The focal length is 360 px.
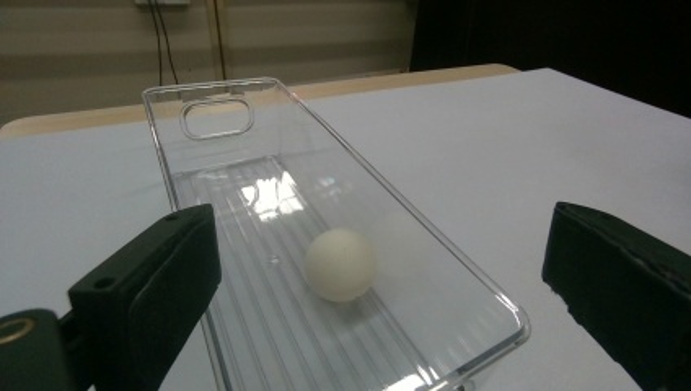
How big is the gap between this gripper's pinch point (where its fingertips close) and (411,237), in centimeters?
6.2

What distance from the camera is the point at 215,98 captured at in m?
0.273

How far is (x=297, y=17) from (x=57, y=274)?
5.056 ft

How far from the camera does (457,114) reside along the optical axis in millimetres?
441

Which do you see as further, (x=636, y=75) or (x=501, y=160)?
(x=636, y=75)

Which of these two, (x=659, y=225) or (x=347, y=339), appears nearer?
(x=347, y=339)

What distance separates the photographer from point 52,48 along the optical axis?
1.160 m

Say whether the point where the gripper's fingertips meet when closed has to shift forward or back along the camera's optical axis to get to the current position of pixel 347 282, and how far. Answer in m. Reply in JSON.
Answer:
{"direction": "forward", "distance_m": 0.071}

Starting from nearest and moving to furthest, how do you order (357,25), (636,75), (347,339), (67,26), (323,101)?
(347,339), (323,101), (636,75), (67,26), (357,25)

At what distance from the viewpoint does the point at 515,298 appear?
0.733 feet

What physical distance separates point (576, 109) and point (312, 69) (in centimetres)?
136.4

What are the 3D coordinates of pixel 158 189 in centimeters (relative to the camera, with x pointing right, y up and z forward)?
(-14.6, 0.5, 27.5)

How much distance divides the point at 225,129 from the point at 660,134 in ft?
1.726

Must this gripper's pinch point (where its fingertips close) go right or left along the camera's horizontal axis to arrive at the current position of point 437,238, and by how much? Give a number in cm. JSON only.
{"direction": "right", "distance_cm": 3.0}

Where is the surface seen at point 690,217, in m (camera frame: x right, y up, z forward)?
(0.304, -0.019, 0.310)

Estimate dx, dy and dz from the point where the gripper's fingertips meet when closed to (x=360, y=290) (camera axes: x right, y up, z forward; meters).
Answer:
(-0.001, -0.044, 0.077)

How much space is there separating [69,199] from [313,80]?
1549 mm

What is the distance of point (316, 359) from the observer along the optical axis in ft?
0.594

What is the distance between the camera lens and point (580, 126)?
1.464 feet

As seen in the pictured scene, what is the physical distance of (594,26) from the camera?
0.959 meters

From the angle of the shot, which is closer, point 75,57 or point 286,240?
point 286,240

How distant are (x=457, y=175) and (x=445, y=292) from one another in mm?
191

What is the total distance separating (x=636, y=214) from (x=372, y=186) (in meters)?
0.269

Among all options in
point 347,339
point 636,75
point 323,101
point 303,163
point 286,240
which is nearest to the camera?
point 347,339

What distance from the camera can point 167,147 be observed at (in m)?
0.279

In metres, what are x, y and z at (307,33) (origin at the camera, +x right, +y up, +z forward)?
(-0.171, 0.725, 1.571)

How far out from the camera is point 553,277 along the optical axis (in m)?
0.084
